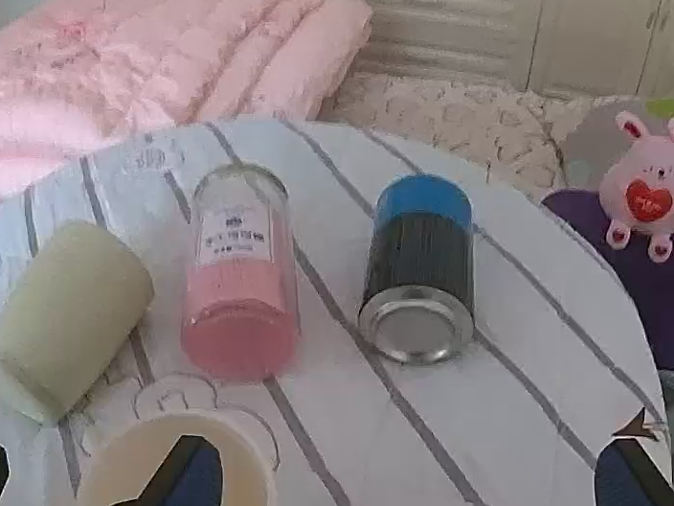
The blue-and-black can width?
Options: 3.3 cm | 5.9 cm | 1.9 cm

5.9 cm

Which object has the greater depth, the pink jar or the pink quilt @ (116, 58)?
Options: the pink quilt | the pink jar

the pink quilt

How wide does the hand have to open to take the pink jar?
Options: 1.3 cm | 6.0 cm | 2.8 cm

6.0 cm

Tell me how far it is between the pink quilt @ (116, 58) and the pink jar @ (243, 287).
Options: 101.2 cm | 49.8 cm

101.2 cm

